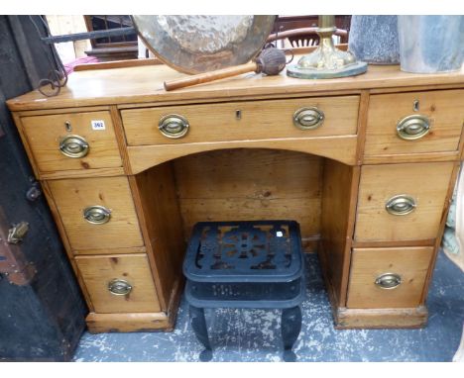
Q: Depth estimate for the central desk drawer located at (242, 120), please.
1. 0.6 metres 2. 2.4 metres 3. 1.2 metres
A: 3.
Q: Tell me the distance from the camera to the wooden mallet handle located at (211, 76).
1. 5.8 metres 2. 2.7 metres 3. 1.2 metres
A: 3.
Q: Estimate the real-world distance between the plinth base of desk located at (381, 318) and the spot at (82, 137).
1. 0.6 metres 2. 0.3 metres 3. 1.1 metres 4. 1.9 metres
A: 3.
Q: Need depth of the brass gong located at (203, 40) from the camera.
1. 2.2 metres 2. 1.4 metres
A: 2.
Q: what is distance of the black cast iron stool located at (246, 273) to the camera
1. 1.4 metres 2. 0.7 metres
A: 1.
